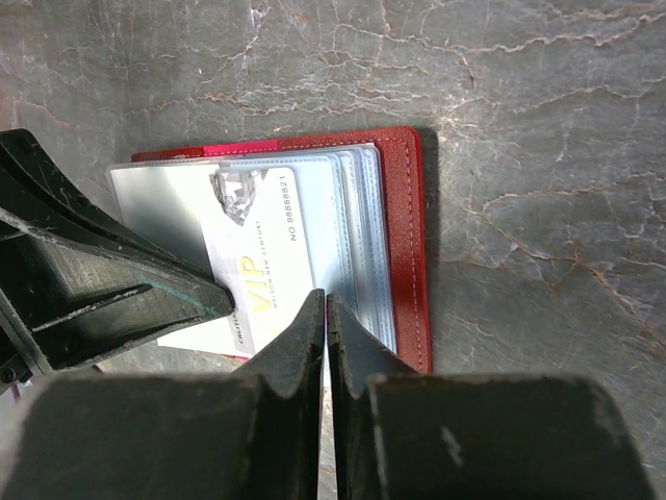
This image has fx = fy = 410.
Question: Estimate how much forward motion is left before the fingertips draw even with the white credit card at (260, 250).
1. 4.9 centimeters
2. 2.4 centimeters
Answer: 2.

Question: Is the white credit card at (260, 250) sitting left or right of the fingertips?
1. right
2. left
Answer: 2.

